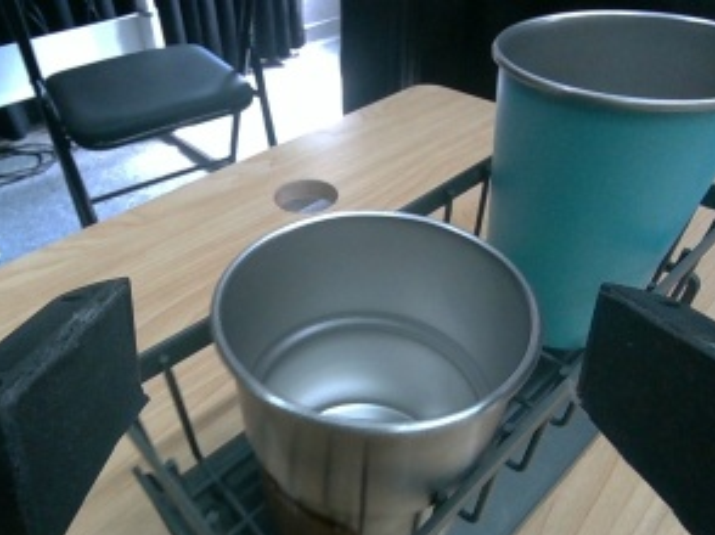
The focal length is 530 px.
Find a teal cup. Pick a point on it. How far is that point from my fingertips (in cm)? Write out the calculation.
Where the fingertips would meet: at (356, 327), depth ≈ 11.4 cm
Teal cup: at (597, 210), depth ≈ 17.0 cm
Forward = object depth - fingertip depth = 17.0 - 11.4 = 5.6 cm
Right of the fingertips ≈ 8.3 cm
Down from the fingertips ≈ -3.4 cm
Straight-line distance = sqrt(forward^2 + right^2 + down^2) = sqrt(5.6^2 + 8.3^2 + (-3.4)^2) = 10.6 cm
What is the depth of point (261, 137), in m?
1.804
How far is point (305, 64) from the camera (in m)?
2.387
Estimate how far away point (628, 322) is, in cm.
8.0
